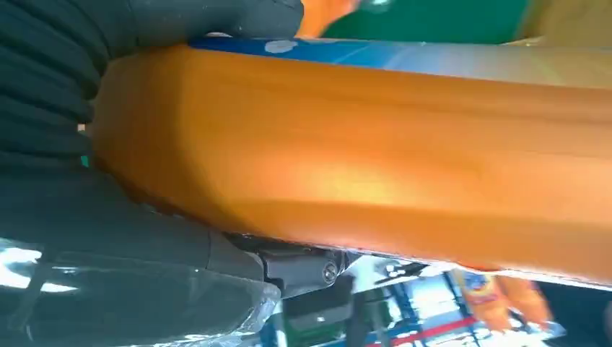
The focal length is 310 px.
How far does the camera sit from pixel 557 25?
39.2 centimetres

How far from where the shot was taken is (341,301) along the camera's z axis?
0.857 metres

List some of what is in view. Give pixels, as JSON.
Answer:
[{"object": "orange bottle", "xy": [376, 160]}]

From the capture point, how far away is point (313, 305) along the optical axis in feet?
2.753
